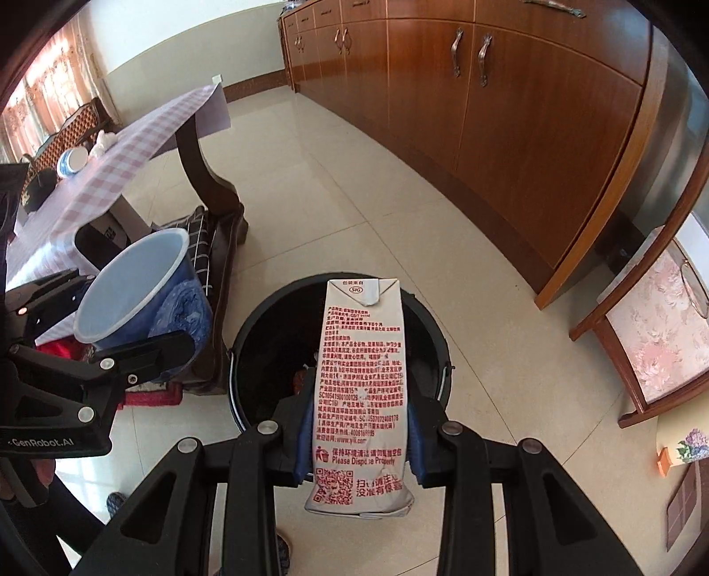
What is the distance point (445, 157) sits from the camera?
26.50 inches

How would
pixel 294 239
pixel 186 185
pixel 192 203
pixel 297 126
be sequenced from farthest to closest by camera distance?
pixel 297 126, pixel 186 185, pixel 192 203, pixel 294 239

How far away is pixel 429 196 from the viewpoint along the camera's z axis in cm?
79.1

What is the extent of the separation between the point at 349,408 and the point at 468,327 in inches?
20.43

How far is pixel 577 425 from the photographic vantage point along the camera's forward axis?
0.404 metres

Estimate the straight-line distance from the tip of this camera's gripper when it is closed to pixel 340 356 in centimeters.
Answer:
3.0

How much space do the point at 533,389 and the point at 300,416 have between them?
0.561 meters

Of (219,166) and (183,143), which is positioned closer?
(183,143)

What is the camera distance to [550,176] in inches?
15.30

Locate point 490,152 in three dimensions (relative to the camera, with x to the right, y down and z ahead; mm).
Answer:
(310, -358, 509)

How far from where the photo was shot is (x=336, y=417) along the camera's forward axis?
9.1 centimetres

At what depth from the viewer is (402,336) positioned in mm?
111

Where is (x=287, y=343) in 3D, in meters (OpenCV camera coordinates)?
(-0.102, 0.055, 0.383)

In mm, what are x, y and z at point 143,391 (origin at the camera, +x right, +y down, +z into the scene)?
(-433, 174, 403)

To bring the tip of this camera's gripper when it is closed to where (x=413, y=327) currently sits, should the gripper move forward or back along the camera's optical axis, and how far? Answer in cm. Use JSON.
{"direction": "forward", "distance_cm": 19.9}

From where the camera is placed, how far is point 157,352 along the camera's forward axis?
0.302ft

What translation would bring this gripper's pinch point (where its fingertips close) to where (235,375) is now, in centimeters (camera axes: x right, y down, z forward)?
(-13.6, 4.0, 14.4)

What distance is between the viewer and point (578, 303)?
1.833 feet

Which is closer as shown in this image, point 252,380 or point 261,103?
point 252,380

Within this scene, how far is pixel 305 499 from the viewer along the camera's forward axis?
1.278 ft

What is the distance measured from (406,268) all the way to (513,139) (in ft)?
1.315

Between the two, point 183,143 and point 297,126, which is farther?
point 297,126

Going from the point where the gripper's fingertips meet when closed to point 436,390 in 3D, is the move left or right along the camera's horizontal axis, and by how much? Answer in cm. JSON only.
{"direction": "right", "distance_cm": 7.9}

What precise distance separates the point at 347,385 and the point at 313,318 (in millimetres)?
292

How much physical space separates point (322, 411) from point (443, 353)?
212mm

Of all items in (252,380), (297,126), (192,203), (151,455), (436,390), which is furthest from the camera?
(297,126)

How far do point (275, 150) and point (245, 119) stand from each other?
0.800 meters
